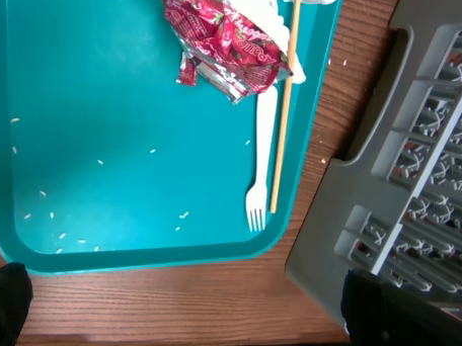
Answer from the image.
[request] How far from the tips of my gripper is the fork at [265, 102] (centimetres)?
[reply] 26.3 centimetres
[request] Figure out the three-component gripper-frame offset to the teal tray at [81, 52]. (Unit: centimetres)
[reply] 8.6 centimetres left, 3.7 centimetres up and 20.9 centimetres forward
